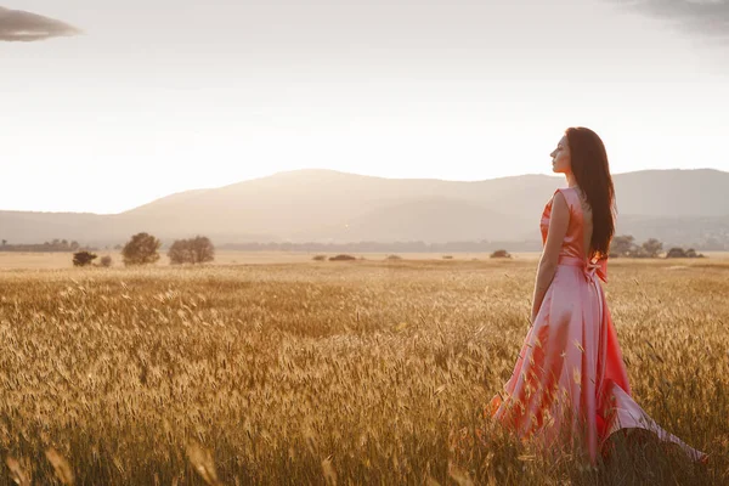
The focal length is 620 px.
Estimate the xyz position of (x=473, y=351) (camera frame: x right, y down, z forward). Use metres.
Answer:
(1.16, 1.16, 6.60)

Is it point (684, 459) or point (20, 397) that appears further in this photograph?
point (20, 397)

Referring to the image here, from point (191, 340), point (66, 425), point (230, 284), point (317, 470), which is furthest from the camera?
point (230, 284)

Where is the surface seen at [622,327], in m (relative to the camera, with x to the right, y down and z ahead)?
(3.64, 1.19, 8.74)

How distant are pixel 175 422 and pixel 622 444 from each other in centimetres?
275

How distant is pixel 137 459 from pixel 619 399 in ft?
9.84

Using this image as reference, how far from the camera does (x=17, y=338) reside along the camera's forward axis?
23.1ft

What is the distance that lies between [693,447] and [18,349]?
5.96 metres

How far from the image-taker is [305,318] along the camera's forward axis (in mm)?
10328

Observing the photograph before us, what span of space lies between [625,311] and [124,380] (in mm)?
9046

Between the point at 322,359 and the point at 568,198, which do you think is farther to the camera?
the point at 322,359

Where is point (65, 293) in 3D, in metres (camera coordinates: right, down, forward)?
(-5.39, 0.91, 11.15)

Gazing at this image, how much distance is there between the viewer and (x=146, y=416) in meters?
4.05

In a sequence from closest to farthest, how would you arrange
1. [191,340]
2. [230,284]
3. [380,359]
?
1. [380,359]
2. [191,340]
3. [230,284]

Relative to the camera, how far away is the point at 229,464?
3375 mm

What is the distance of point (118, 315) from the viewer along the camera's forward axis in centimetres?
998

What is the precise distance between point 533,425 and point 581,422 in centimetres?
30

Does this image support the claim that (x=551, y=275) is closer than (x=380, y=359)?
Yes

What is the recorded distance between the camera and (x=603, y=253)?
14.4 ft

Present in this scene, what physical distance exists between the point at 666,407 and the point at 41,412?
4.14 meters

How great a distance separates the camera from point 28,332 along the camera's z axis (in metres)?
7.99

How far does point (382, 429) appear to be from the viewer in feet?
11.6

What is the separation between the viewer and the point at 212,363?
19.0 feet
